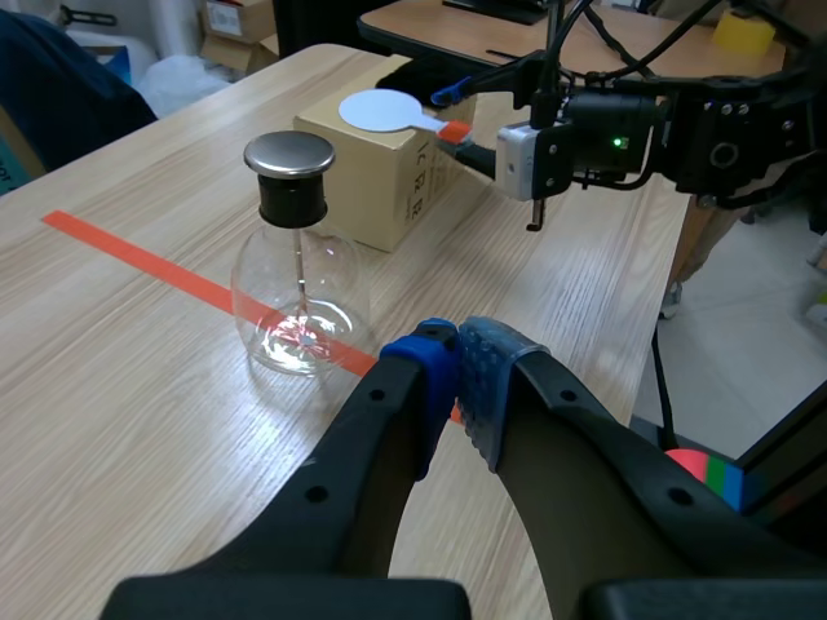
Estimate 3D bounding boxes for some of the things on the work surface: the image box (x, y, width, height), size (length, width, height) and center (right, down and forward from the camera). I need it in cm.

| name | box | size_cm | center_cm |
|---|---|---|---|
| glass bottle | [231, 132, 139, 243] | [8.9, 5.4, 15.6] | [-7.2, -2.4, 32.6] |

